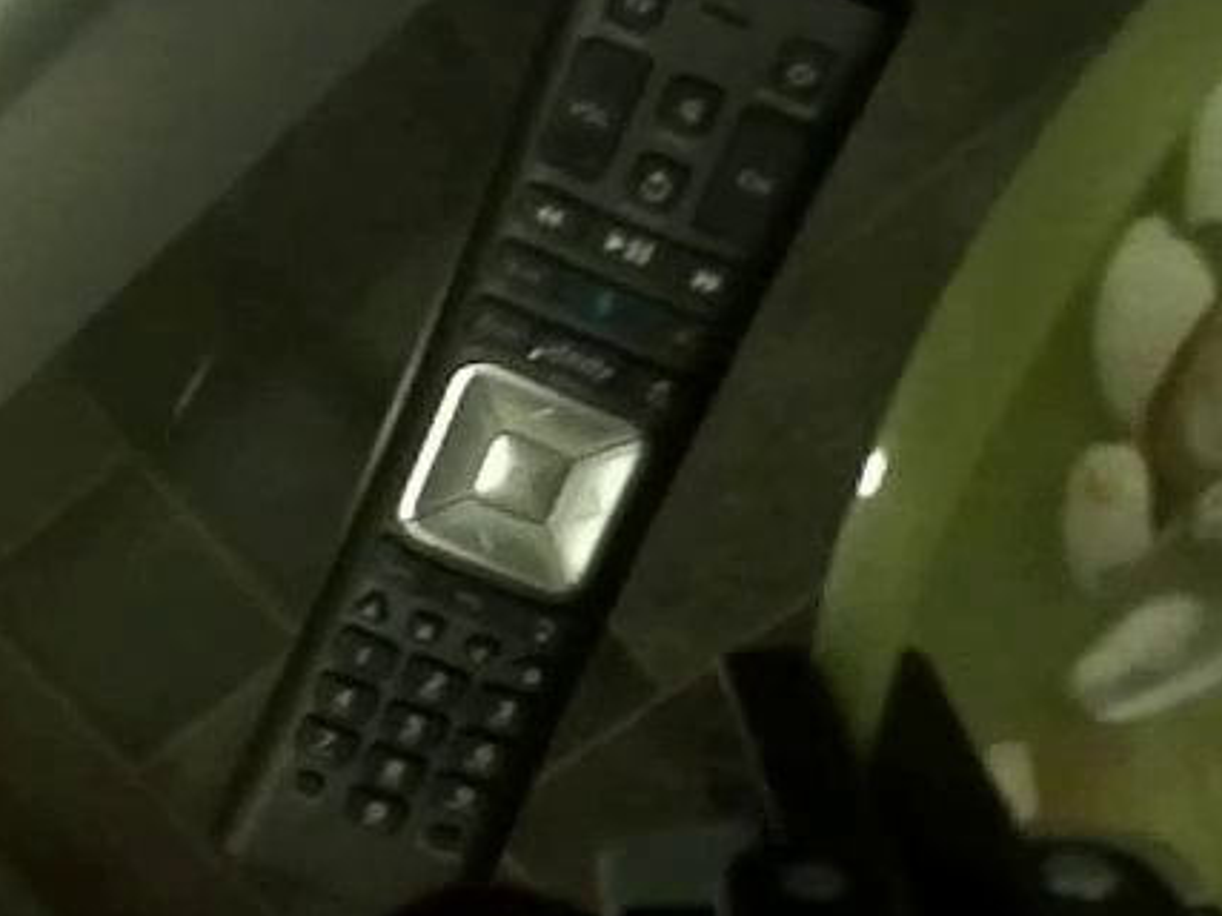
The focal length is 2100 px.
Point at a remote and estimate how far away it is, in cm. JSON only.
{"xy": [705, 75], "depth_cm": 31.7}
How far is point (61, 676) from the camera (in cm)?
125.9
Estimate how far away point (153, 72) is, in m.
0.38
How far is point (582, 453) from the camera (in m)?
0.34
